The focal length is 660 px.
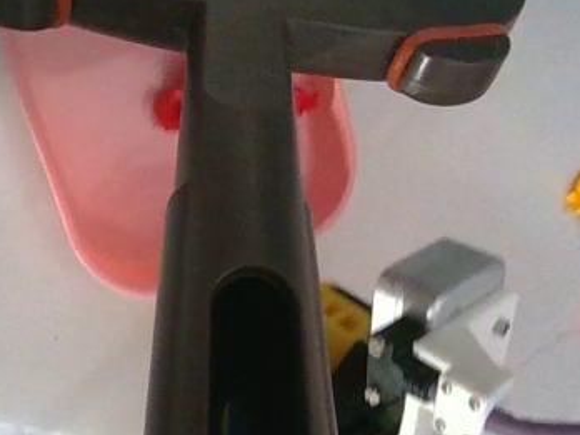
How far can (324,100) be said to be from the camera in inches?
12.35

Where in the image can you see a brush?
(230, 210)

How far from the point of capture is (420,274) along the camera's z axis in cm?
20.8

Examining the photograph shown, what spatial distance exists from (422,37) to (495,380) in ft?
0.31

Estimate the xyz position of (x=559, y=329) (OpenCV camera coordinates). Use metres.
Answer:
(0.204, 0.086, 0.510)

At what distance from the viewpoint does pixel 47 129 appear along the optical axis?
0.834 feet

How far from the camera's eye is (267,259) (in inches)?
3.61

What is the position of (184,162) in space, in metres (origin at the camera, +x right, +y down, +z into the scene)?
(-0.017, -0.009, 0.105)

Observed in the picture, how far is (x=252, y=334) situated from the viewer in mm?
87

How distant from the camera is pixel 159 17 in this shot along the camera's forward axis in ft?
0.43

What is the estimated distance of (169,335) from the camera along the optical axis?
8.5cm

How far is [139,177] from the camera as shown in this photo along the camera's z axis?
11.06 inches

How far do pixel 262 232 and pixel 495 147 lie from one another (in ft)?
1.15

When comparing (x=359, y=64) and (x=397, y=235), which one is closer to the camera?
(x=359, y=64)

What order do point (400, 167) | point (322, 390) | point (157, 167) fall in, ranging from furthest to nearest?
point (400, 167), point (157, 167), point (322, 390)

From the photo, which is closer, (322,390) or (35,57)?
(322,390)

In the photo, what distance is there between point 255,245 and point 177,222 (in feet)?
0.04

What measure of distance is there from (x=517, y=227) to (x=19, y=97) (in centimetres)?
32.8
